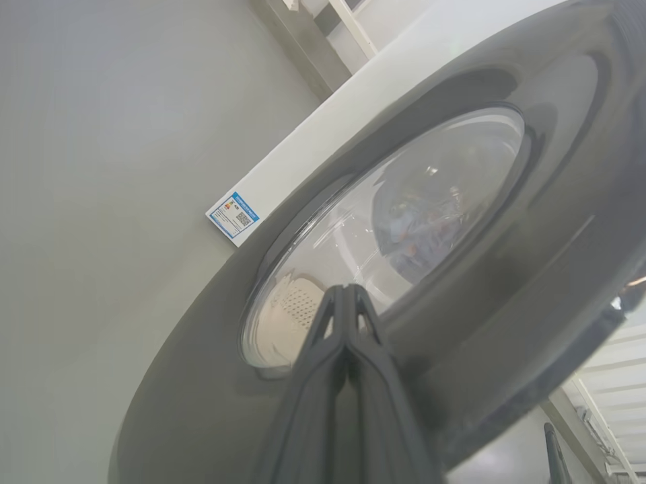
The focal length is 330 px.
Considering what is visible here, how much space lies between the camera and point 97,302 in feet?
1.81

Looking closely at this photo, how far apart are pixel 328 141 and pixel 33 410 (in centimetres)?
53.4

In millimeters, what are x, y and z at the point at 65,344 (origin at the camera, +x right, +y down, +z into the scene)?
(-374, 150, 493)

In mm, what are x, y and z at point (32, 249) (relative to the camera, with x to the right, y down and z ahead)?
(-442, 11, 525)

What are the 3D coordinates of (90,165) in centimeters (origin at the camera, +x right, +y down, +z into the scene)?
(-43.3, -14.4, 64.9)

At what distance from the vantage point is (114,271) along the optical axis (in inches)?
23.32

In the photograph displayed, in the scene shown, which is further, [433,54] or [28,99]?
[28,99]

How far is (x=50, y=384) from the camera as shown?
45.9cm

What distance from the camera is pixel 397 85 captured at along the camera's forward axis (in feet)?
1.38

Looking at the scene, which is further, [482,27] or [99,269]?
[99,269]

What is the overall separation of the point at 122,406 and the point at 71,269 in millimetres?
232

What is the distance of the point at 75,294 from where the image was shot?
0.53 m

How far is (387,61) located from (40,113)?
629 millimetres

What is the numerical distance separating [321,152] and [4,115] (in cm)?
55.0

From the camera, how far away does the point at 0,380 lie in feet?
1.39

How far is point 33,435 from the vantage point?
0.42 metres

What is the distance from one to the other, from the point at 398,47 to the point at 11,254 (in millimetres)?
615

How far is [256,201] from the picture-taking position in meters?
0.59

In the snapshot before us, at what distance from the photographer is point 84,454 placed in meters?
0.45

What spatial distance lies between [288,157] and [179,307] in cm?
35.7

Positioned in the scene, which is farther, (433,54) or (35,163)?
(35,163)
